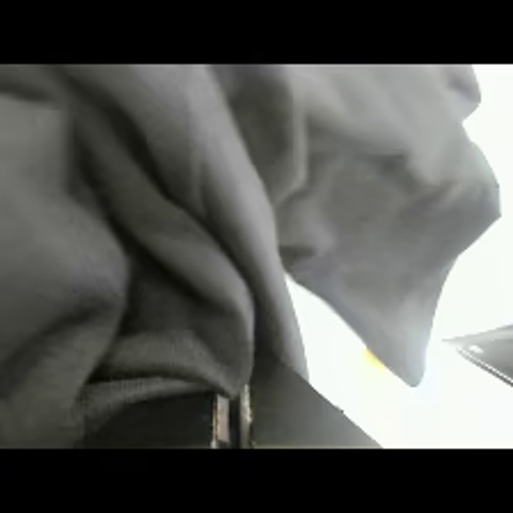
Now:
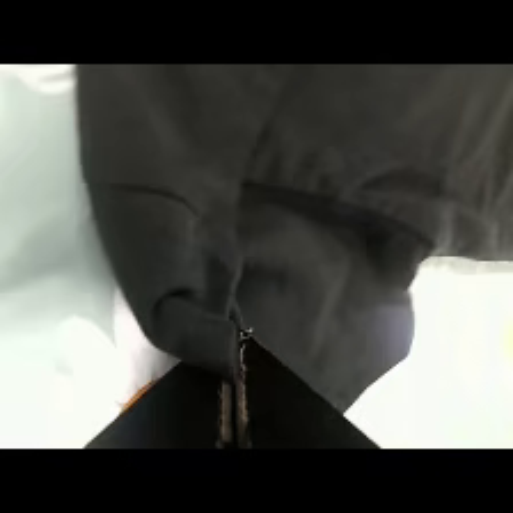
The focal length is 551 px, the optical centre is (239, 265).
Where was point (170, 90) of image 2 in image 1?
out of view
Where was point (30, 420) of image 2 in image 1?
out of view
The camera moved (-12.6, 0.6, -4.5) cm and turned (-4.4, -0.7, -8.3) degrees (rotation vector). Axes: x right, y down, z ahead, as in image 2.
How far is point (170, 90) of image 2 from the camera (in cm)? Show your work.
Match in image 1: out of view, so can't triangulate
Estimated depth ≈ 17.6 cm
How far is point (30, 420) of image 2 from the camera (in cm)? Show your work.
Match in image 1: out of view, so can't triangulate
Estimated depth ≈ 17.4 cm
